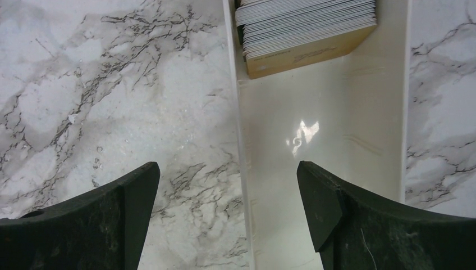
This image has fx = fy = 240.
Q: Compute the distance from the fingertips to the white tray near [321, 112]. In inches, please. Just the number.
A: 4.4
